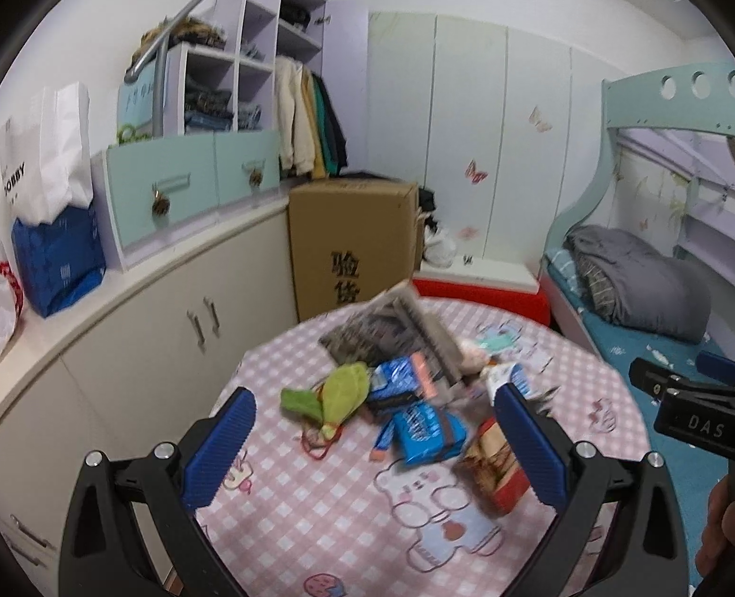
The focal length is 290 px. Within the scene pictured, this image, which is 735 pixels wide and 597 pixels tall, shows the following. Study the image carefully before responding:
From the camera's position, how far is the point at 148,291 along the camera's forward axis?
1.613 ft

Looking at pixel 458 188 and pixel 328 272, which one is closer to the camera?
pixel 328 272

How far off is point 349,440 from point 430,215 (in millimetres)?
1368

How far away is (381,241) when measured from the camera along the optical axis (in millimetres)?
994

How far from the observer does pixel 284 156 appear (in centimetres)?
103.4

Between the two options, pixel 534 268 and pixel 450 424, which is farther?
pixel 534 268

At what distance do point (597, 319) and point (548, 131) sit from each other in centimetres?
104.1

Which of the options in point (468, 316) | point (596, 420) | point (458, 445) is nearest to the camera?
point (458, 445)

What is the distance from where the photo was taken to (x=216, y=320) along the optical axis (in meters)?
0.720

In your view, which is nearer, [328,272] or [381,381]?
[381,381]

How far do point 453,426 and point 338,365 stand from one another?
13.1cm

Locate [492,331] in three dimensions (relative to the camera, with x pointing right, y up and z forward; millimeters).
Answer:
(205, -53, 447)

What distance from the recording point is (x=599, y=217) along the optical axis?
1.297 m

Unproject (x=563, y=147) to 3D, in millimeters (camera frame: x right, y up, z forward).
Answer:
(1090, 860, 1198)

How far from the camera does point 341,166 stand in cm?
126.7

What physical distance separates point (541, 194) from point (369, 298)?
3.871ft

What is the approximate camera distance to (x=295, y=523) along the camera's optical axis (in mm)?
189

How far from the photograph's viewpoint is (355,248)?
3.374ft

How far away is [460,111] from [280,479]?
66.31 inches

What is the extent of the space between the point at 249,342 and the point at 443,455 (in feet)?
2.684

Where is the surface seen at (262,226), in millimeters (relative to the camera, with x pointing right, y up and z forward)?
(-347, 241, 902)

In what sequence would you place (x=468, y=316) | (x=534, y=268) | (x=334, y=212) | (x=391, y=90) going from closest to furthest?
1. (x=468, y=316)
2. (x=334, y=212)
3. (x=391, y=90)
4. (x=534, y=268)

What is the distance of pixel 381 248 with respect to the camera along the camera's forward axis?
101.1 cm
